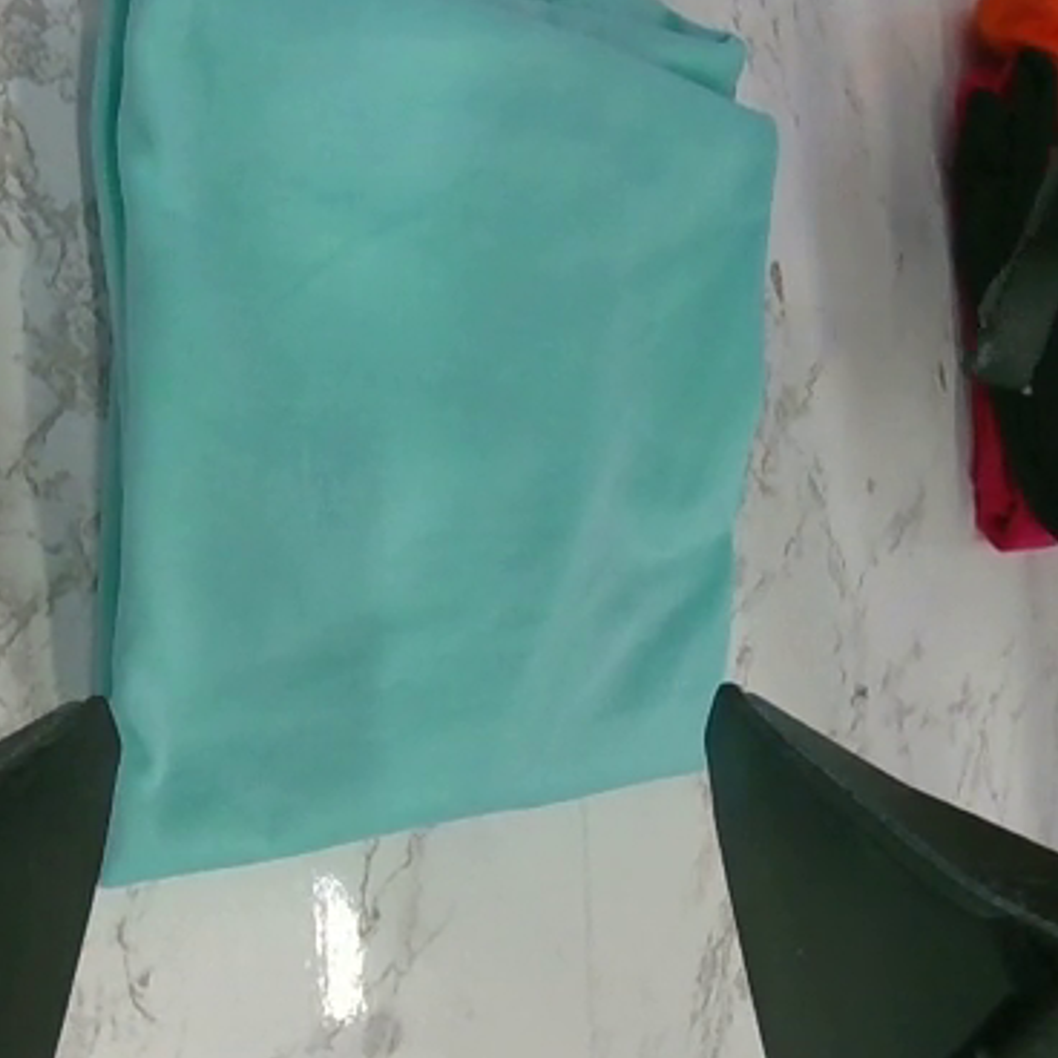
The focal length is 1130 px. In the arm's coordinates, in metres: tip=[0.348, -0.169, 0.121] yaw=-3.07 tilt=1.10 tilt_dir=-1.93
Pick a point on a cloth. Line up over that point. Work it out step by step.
Cloth: pixel (438, 194)
Going straight down, the gripper lands at: (73, 704)
Gap right in the image ≈ 0.070 m
Gap up in the image ≈ 0.114 m
Image right, in the arm's axes = (cos(yaw), sin(yaw)) = (cos(-3.07), sin(-3.07)) = (-0.997, -0.072)
Image up, in the arm's axes = (-sin(yaw), cos(yaw)) = (0.072, -0.997)
Move = gap right · image right + gap up · image up = 0.070 · (-0.997, -0.072) + 0.114 · (0.072, -0.997) = (-0.062, -0.119) m
Target = tip + move = (0.348, -0.169) + (-0.062, -0.119) = (0.286, -0.288) m
Length of the move = √((-0.062)² + (-0.119)²) = 0.134 m
Lined up to begin with (within 0.02 m)? 0.134 ≥ 0.02, so no
